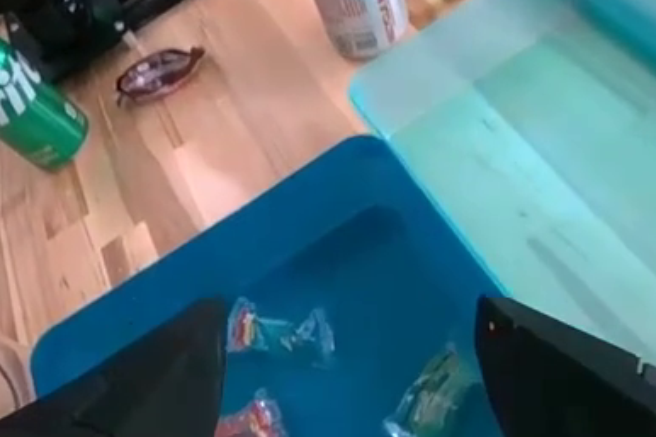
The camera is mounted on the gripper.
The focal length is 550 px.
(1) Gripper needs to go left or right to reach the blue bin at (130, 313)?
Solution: left
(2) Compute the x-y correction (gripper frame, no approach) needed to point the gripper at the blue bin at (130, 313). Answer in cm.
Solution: left 13 cm and down 13 cm
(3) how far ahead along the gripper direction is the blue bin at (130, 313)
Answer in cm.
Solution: 22 cm
